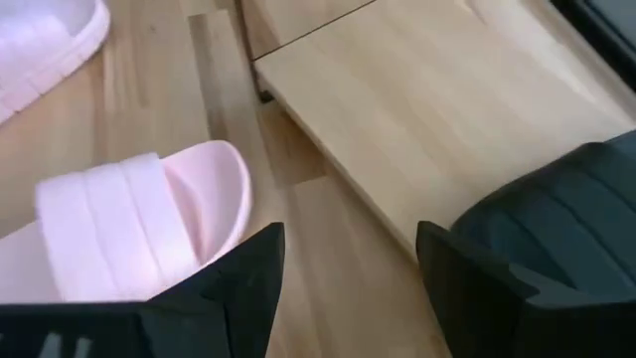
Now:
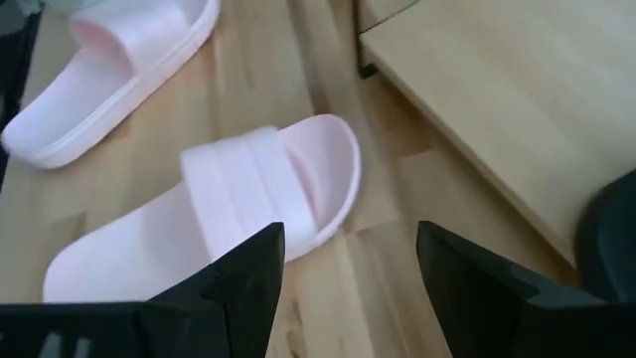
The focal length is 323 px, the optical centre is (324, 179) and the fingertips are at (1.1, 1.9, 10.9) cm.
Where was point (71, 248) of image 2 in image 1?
out of view
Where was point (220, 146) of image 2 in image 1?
[89, 176]
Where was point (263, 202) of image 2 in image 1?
[135, 238]
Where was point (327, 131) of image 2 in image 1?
[217, 158]
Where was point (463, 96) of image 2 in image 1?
[349, 127]
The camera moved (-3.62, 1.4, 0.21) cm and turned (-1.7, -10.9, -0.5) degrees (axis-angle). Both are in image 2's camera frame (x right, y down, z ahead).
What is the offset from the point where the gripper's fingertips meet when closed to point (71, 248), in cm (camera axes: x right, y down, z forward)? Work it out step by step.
Same point in image 1: out of view, so can't triangulate
Estimated depth ≈ 23.8 cm
Right of the camera ≈ -19.0 cm
Down from the camera ≈ 5.1 cm
Offset = (right, down, depth) - fingertips = (-19.0, 5.1, 23.8) - (1.1, 1.9, 10.9) = (-20.1, 3.2, 12.9) cm
Would the fingertips close on that exact spot? no
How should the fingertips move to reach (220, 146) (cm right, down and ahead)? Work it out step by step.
Same point in image 1: (89, 176)
Lens distortion: small
Without the rotation = (89, 176) rotated by (1.7, 10.9, 0.5) degrees = (172, 166)
Shift in x = 172 - 220 = -48 px
Pixels from centre = 172 - 324 = -152 px
Depth = (focal length * move right - pixels from centre * move ahead) / shift = (323 * (-3.62) - (-152) * 0.21) / (-48) = (-1169.26 - (-31.92)) / (-48) = -1137.34 / (-48) = 23.7 cm
Right of the camera = (x - centre x) * depth / focal length = (220 - 324) * 23.7 / 323 = -7.6 cm
Down from the camera = (y - centre y) * depth / focal length = (146 - 179) * 23.7 / 323 = -2.4 cm
Offset = (right, down, depth) - fingertips = (-7.6, -2.4, 23.7) - (1.1, 1.9, 10.9) = (-8.7, -4.3, 12.8) cm
Would the fingertips close on that exact spot? no
